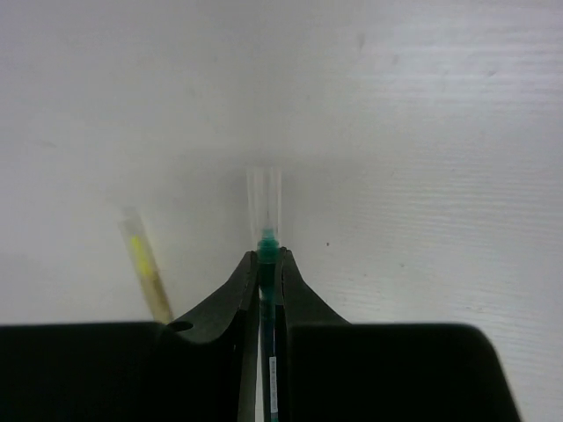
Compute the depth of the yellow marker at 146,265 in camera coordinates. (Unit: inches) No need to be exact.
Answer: 9 inches.
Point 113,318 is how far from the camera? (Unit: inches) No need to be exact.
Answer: 10 inches.
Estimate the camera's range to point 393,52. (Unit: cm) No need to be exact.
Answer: 18 centimeters.
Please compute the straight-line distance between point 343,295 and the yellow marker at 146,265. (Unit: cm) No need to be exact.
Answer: 13 centimeters.
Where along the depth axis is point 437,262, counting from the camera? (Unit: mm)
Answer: 196 millimeters.
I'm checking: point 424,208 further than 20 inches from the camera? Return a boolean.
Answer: False
